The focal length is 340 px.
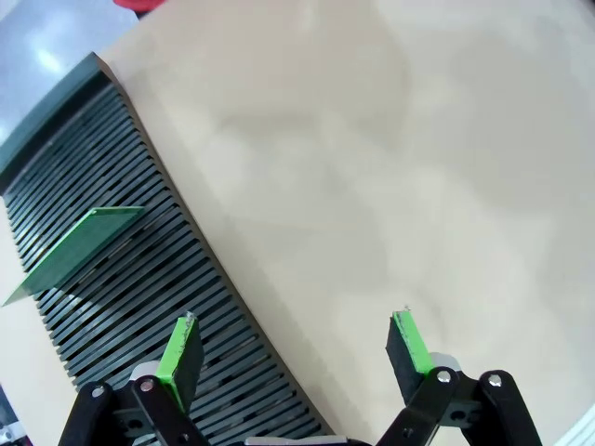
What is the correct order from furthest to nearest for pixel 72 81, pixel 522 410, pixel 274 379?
pixel 72 81, pixel 274 379, pixel 522 410

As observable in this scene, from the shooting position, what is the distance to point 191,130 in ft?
0.881

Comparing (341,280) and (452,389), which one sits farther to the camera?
(341,280)

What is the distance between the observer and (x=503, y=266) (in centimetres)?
23.1

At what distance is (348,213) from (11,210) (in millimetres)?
335

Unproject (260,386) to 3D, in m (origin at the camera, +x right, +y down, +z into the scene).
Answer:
(-0.025, 0.112, 0.219)

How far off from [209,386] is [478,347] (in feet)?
0.673

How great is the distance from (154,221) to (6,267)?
0.211 meters

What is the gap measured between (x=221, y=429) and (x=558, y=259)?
0.999ft

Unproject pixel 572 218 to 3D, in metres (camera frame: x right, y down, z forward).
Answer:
(0.244, -0.008, 0.228)

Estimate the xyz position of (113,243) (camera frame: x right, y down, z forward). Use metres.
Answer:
(-0.146, 0.013, 0.242)

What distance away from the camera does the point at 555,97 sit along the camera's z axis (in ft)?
0.792

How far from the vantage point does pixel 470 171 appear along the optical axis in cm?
24.2

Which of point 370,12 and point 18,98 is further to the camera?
point 18,98

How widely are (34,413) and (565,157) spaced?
0.599m

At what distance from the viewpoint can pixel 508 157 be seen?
0.240 m

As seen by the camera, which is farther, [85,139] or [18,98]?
[18,98]

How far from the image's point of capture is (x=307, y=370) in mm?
236

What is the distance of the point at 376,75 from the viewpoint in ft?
0.851

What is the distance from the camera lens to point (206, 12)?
0.286 m

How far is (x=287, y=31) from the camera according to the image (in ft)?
0.896

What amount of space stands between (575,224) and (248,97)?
31.0 cm

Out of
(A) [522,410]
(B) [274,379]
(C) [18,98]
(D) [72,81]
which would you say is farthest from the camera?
(C) [18,98]
